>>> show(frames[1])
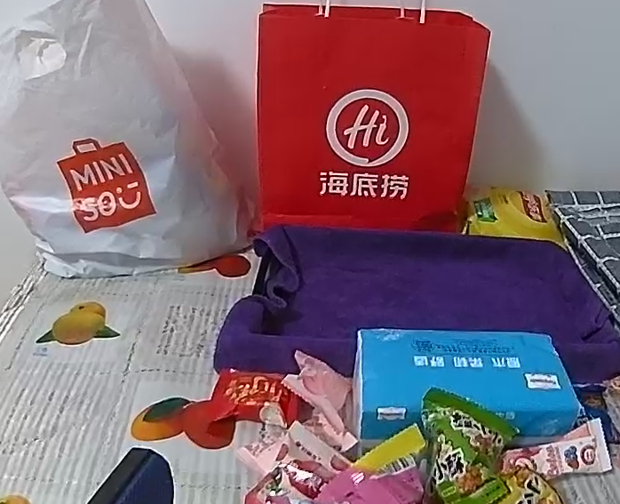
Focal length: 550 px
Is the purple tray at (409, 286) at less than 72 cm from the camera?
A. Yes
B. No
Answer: A
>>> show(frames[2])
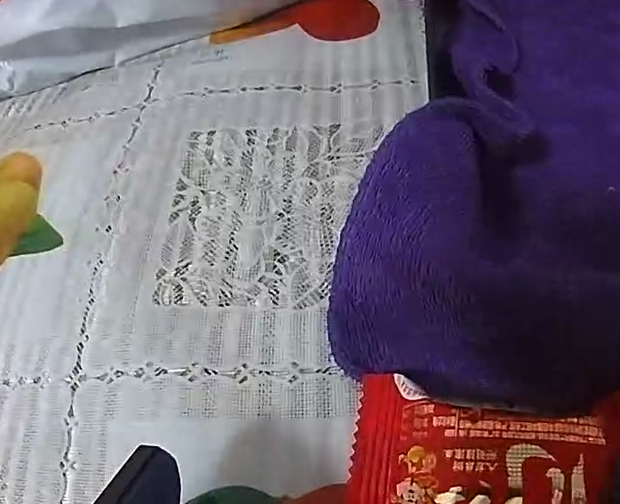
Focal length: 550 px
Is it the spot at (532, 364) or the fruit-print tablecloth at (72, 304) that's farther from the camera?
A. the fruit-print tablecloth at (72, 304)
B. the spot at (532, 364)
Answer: A
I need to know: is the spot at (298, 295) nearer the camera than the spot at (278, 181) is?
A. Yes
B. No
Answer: A
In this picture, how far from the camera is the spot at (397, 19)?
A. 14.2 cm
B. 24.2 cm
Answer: B
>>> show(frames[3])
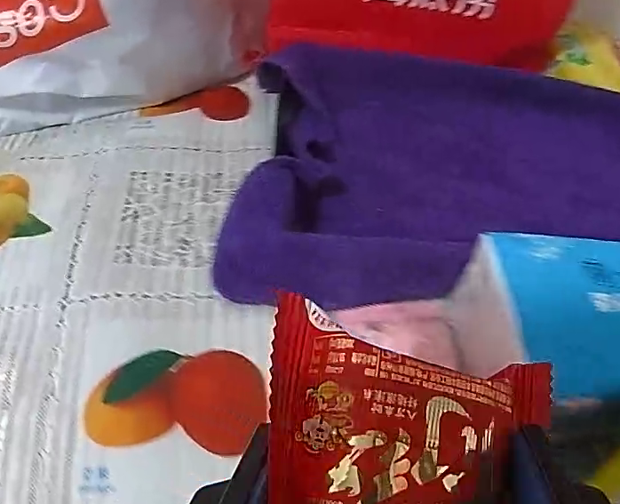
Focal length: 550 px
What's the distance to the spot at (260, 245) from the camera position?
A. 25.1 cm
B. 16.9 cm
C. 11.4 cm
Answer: A
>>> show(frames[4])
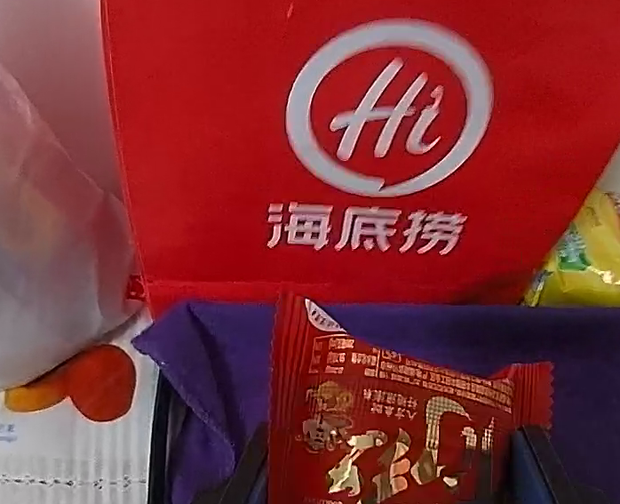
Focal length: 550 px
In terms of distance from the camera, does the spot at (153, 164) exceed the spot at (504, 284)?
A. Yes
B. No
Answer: B
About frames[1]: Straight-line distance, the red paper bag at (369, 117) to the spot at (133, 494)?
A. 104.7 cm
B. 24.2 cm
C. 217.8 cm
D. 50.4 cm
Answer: D
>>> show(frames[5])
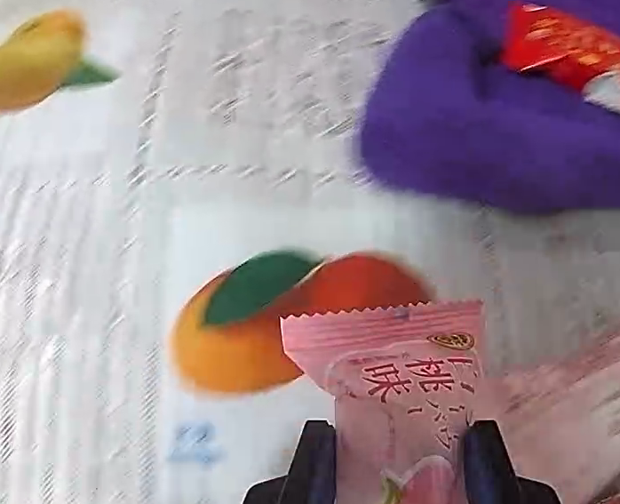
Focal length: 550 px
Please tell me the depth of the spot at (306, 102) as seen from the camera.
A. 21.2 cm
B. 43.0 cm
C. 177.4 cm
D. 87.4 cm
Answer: A
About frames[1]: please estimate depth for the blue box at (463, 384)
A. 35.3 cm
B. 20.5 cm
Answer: A
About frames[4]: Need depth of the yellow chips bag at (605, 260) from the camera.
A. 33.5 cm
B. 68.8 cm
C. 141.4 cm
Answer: A
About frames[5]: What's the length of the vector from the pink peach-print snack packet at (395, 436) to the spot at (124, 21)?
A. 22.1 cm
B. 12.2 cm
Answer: A
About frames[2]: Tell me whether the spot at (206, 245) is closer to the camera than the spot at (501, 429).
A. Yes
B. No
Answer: B
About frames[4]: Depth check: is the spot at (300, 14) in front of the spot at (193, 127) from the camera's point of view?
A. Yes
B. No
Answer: A
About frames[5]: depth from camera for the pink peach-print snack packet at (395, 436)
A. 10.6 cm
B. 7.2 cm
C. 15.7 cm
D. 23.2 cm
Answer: A
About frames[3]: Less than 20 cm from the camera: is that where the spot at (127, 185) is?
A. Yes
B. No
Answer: B
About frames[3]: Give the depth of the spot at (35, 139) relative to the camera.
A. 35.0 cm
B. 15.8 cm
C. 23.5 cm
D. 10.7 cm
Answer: A
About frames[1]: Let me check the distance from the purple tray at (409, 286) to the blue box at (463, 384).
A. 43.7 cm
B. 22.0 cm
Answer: B
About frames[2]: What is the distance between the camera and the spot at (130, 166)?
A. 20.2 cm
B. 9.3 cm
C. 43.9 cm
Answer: A
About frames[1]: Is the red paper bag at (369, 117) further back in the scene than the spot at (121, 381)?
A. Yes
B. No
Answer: A
